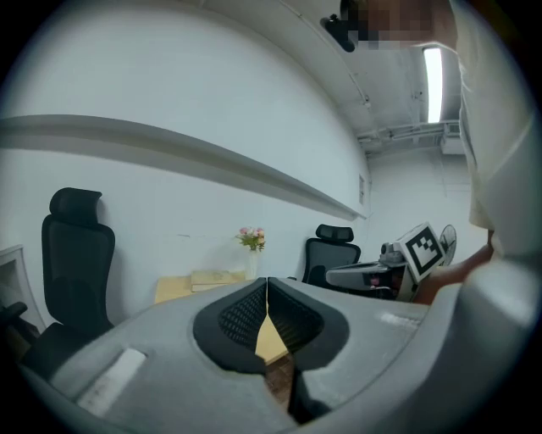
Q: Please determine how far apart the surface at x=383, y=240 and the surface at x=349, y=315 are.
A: 4131mm
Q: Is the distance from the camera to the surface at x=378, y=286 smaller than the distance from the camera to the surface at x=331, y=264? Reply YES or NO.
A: YES
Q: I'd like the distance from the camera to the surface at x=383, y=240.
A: 2788mm
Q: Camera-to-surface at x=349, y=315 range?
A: 47mm
